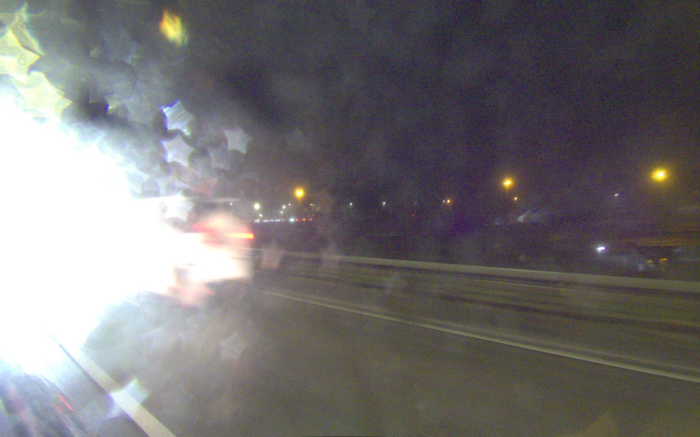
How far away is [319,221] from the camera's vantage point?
16705 mm

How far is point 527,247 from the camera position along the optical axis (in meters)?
10.8

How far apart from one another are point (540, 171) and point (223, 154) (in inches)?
480

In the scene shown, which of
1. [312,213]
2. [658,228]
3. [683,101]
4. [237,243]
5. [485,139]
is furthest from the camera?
[312,213]

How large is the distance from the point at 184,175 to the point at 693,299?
6.54 metres

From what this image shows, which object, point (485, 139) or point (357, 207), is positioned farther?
point (357, 207)

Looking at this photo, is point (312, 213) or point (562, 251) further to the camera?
point (312, 213)

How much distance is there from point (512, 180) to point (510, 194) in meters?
0.42

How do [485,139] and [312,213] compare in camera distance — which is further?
[312,213]

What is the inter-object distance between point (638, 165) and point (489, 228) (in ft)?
14.5

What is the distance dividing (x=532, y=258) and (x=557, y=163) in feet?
16.2

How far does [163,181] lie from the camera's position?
5.61 metres

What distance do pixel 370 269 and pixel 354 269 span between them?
0.38 meters

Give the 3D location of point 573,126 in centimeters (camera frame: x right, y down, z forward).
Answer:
(781, -301, 1242)

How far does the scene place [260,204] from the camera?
648cm

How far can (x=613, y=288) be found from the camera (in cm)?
422

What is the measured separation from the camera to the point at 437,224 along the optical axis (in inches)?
461

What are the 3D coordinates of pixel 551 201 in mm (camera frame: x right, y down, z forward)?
(6331, -476, 11162)

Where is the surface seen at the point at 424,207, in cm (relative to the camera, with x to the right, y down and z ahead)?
(275, -34, 1259)

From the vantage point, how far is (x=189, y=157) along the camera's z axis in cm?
551

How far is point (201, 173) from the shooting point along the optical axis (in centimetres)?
567

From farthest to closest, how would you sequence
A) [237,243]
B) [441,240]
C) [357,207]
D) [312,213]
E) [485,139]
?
[312,213] → [357,207] → [441,240] → [485,139] → [237,243]

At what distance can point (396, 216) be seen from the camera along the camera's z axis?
12573mm
